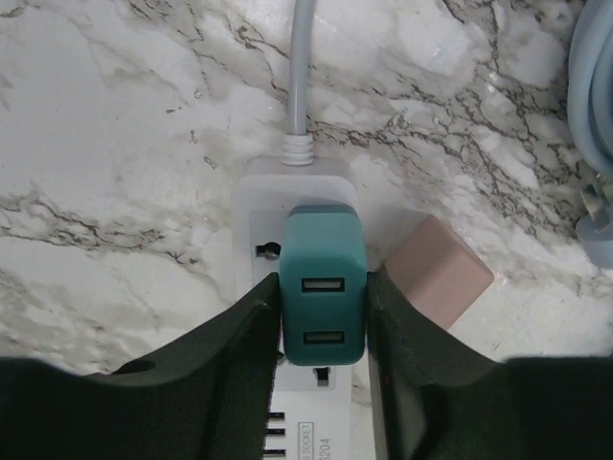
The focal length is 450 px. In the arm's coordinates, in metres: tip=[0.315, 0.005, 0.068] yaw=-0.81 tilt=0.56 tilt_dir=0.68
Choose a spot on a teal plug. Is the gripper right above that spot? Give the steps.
Teal plug: at (321, 264)
Going straight down, the gripper lands at: (324, 281)
Offset right in the image ≈ 0.000 m
Offset up in the image ≈ 0.013 m
Image right, in the arm's axes = (cos(yaw), sin(yaw)) = (cos(-0.81), sin(-0.81)) = (0.689, -0.724)
Image up, in the arm's axes = (-sin(yaw), cos(yaw)) = (0.724, 0.689)
Move = offset right · image right + offset up · image up = 0.000 · (0.689, -0.724) + 0.013 · (0.724, 0.689) = (0.009, 0.009) m
Target = tip + move = (0.315, 0.005) + (0.009, 0.009) = (0.324, 0.014) m
Length of the move = √(0.009² + 0.009²) = 0.013 m
Lined up (within 0.02 m)? 0.013 < 0.02, so yes
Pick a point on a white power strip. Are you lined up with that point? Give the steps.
White power strip: at (310, 406)
Going straight down, the gripper lands at: (324, 281)
Offset right in the image ≈ -0.007 m
Offset up in the image ≈ -0.077 m
Image right, in the arm's axes = (cos(yaw), sin(yaw)) = (cos(-0.81), sin(-0.81)) = (0.689, -0.724)
Image up, in the arm's axes = (-sin(yaw), cos(yaw)) = (0.724, 0.689)
Move = offset right · image right + offset up · image up = -0.007 · (0.689, -0.724) + (-0.077) · (0.724, 0.689) = (-0.061, -0.048) m
Target = tip + move = (0.315, 0.005) + (-0.061, -0.048) = (0.254, -0.043) m
Length of the move = √((-0.061)² + (-0.048)²) = 0.078 m
Lined up (within 0.02 m)? 0.078 ≥ 0.02, so no
